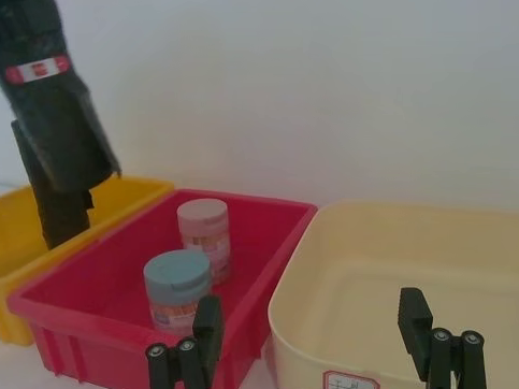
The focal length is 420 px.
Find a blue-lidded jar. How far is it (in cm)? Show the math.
Position in the image: (178, 274)
Opposite edges: (146, 292), (208, 292)
Size in the image = 208 - 146 = 62 px
Real size ≈ 4.5 cm
Distance from the camera = focal length × real size / size in the image = 420 × 4.5 / 62 = 30.5 cm
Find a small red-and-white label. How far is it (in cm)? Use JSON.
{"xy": [30, 72], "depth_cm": 28.9}
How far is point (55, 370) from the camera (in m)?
0.329
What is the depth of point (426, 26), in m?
0.416
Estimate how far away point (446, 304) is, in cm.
41.4
